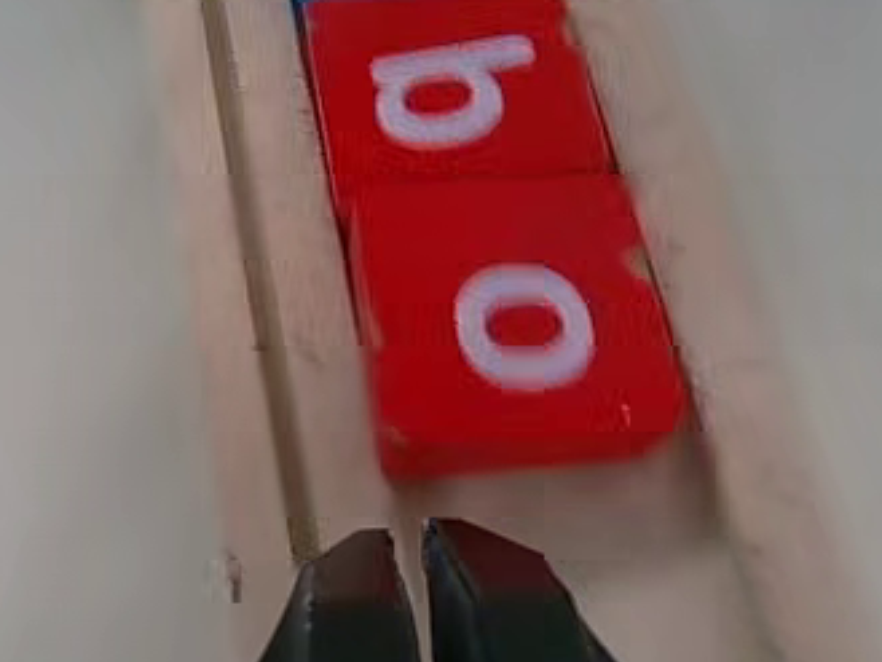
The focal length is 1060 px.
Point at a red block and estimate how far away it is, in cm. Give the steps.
Location: (518, 347)
Edge pixels: (364, 335), (660, 304)
Size in the image = sqrt((660 - 364)^2 + (335 - 304)^2) = 298 px
Actual size: about 3.1 cm
Depth = focal length * actual size / size in the image = 1060 * 3.1 / 298 = 11.0 cm
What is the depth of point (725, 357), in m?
0.117
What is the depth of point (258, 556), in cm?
11.2
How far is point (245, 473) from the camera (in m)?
0.114
